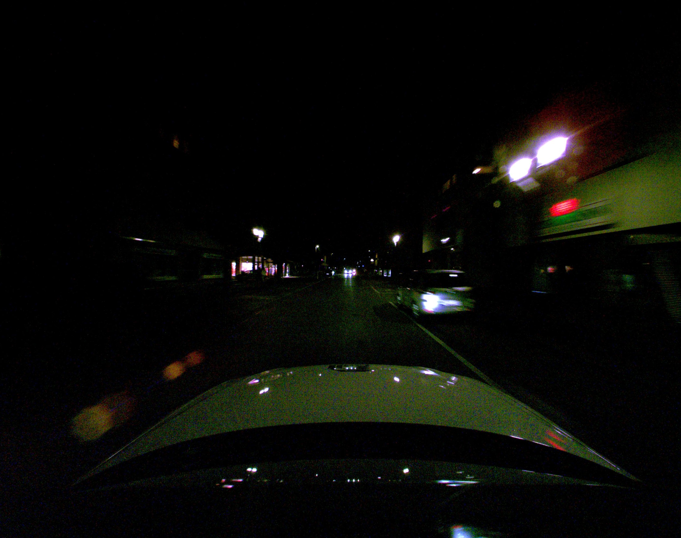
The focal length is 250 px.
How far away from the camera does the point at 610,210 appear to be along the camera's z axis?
709cm

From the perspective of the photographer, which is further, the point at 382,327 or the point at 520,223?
the point at 520,223

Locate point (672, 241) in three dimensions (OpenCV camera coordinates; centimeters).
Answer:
(779, -62, 607)

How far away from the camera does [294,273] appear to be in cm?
5666

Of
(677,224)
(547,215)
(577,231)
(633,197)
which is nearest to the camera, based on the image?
(677,224)

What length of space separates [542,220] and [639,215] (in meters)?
3.03

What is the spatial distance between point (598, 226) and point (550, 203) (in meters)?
2.12

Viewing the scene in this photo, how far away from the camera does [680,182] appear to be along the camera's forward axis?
567 cm

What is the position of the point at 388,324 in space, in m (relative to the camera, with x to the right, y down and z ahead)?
(1.19, 1.57, 7.05)

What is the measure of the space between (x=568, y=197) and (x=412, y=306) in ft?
21.3

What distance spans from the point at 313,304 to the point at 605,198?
10379mm

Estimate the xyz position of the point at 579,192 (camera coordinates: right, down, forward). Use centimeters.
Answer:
(750, -238, 817)

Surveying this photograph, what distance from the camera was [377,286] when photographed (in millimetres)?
22008

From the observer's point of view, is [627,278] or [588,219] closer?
[627,278]

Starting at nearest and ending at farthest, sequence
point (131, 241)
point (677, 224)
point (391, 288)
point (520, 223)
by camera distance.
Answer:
point (677, 224), point (520, 223), point (131, 241), point (391, 288)

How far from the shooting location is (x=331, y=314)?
28.5 feet

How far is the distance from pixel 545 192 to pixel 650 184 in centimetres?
357

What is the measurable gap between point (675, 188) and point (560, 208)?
9.65 feet

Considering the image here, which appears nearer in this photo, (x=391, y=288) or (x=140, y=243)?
(x=140, y=243)

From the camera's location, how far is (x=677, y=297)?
6.09 metres

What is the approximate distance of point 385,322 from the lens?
7363 millimetres

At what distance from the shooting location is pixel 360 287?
2160 cm

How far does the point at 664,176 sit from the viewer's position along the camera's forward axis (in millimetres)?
5963
